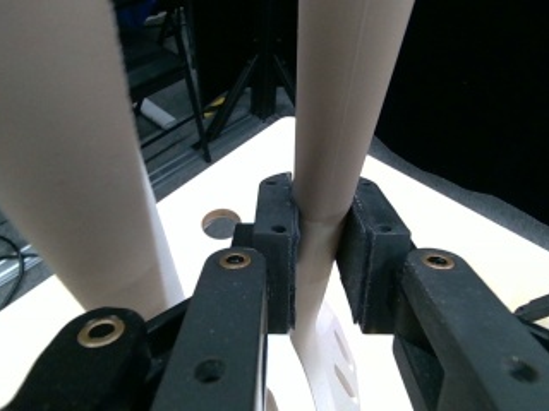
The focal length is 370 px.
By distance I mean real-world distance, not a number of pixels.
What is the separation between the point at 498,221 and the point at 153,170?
1.246 m

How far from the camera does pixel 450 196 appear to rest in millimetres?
1328

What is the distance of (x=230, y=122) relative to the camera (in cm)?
163.4

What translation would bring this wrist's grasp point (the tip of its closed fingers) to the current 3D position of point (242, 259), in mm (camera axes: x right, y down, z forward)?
(-21, 4, -37)

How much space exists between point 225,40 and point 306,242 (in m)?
1.479

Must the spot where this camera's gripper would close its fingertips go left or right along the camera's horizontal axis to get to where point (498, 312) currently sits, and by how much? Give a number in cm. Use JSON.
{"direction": "right", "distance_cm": 2.1}

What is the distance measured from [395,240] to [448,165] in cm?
139.3

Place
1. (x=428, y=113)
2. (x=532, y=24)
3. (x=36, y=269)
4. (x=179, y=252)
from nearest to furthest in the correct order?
(x=179, y=252), (x=532, y=24), (x=36, y=269), (x=428, y=113)

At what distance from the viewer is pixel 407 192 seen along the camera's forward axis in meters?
0.535

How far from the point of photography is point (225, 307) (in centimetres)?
6.1

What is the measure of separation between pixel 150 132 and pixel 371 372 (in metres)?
1.396

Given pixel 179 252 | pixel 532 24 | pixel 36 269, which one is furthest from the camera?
pixel 36 269

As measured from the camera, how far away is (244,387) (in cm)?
4.7

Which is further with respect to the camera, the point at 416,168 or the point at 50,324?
the point at 416,168

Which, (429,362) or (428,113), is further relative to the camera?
(428,113)

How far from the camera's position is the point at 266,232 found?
0.081 meters

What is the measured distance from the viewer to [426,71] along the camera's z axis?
1.192m

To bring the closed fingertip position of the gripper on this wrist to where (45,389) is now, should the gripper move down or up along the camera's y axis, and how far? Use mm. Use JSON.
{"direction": "down", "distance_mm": 17}

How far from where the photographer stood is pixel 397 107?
53.15 inches

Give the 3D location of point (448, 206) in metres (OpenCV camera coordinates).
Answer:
(0.249, 0.001, 0.521)

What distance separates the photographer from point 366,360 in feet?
1.209

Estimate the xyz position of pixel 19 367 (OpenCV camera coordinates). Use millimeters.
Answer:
(-233, 149, 347)

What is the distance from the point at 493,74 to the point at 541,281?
836 millimetres

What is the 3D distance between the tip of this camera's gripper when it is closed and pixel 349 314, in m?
0.310

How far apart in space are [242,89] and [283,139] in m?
0.977

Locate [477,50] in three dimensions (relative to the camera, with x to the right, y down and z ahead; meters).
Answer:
(0.590, -0.451, 1.049)

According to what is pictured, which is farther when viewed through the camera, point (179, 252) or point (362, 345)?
point (179, 252)
